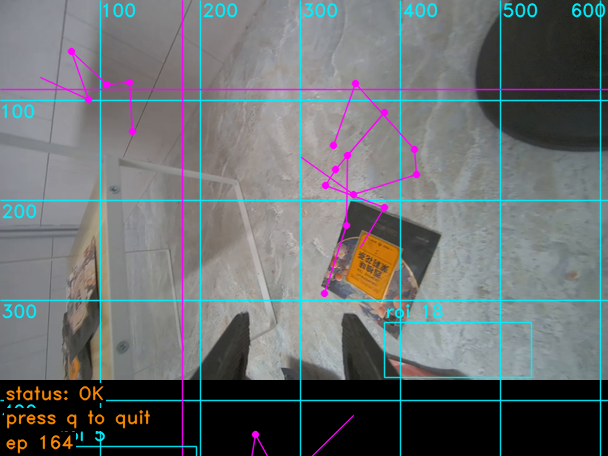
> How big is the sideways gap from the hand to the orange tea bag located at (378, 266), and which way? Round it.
7 centimeters to the right
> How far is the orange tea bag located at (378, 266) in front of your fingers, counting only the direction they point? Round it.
roughly 9 centimeters
